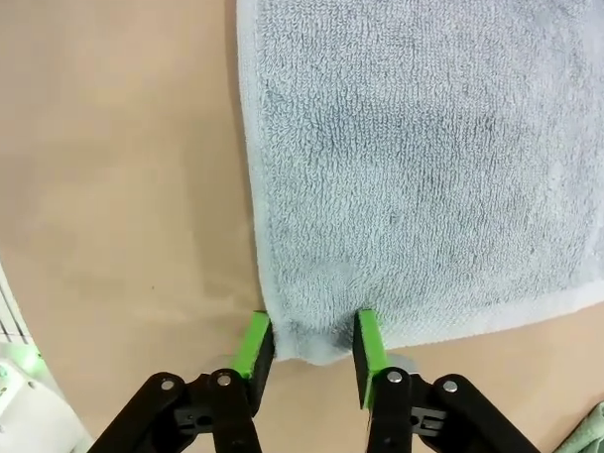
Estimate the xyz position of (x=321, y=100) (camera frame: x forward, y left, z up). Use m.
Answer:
(0.116, -0.007, 0.043)

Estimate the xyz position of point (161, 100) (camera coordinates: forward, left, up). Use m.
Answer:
(0.110, 0.048, 0.043)

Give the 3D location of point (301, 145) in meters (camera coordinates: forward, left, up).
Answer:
(0.120, 0.000, 0.028)

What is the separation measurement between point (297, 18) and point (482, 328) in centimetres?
16.3

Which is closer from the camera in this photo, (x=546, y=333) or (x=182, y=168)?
(x=182, y=168)

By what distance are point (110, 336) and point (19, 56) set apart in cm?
13.0

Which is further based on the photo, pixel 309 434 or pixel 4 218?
pixel 309 434

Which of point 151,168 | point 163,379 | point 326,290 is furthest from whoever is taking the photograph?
point 326,290

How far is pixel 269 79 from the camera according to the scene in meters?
0.112

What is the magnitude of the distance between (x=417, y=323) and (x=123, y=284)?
5.17 inches

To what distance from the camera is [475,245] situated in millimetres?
142

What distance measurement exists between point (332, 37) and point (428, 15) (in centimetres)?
3.6

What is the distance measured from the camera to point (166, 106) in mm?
111

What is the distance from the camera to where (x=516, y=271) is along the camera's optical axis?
149 millimetres

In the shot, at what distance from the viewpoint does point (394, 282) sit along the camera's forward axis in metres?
0.146

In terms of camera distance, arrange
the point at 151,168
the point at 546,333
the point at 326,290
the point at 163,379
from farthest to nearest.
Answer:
the point at 546,333, the point at 326,290, the point at 151,168, the point at 163,379

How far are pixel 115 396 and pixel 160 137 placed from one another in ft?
0.470

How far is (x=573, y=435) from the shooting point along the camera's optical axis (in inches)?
9.45

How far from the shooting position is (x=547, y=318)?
16.5cm

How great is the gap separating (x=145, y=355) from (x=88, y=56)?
0.433ft

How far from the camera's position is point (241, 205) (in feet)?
0.419

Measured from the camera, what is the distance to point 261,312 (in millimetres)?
145

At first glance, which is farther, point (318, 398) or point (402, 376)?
point (318, 398)
